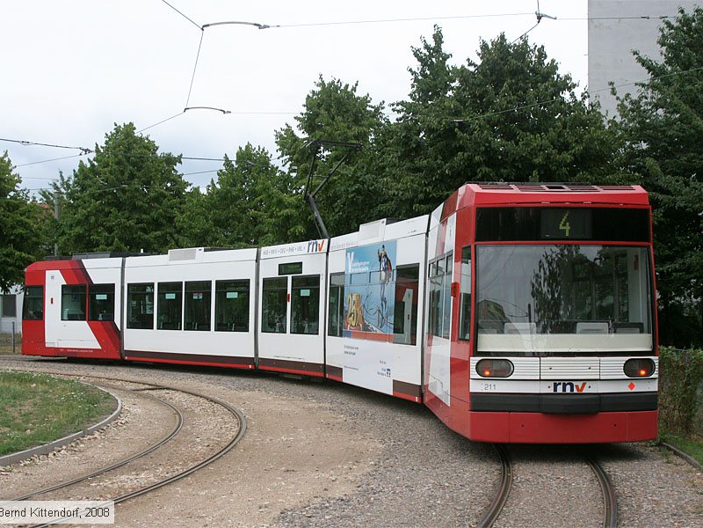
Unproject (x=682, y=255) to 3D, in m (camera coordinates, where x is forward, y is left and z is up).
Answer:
(21.72, -8.66, 0.22)

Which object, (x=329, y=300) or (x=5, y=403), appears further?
(x=329, y=300)

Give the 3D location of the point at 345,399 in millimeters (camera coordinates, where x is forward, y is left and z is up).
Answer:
(15364, 104, -2480)

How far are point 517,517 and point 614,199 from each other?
4.06 metres

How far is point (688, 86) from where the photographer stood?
2088 cm

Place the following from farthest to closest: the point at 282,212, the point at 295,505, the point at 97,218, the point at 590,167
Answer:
the point at 97,218
the point at 282,212
the point at 590,167
the point at 295,505

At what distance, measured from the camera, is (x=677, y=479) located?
26.7ft

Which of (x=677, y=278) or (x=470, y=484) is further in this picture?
(x=677, y=278)

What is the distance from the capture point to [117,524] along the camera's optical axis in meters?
6.64

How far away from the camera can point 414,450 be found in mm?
10004

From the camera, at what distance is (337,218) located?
88.9 feet

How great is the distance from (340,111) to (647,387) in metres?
26.9

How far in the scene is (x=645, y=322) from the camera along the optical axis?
29.4 feet

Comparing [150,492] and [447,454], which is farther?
[447,454]

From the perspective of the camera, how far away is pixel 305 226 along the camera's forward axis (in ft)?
105

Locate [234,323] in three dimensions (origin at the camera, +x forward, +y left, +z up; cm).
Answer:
(1952, 273, -138)

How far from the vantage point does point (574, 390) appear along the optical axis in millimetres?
8686

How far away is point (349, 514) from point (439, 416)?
3776 mm

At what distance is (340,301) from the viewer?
1580cm

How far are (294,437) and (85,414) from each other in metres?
3.60

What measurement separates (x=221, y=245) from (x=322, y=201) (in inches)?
404

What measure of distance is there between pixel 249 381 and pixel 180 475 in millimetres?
10312

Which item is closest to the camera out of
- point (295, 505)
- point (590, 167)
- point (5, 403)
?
point (295, 505)
